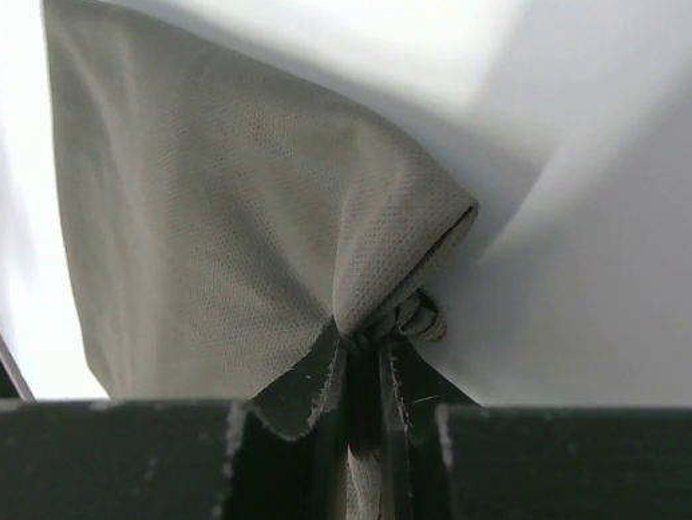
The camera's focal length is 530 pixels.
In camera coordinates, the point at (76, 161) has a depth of 262 mm.
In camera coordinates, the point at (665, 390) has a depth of 118 mm.
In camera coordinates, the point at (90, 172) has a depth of 257 mm.
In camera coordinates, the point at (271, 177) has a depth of 166 mm.
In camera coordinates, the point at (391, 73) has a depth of 147 mm.
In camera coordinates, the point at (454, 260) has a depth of 147 mm.
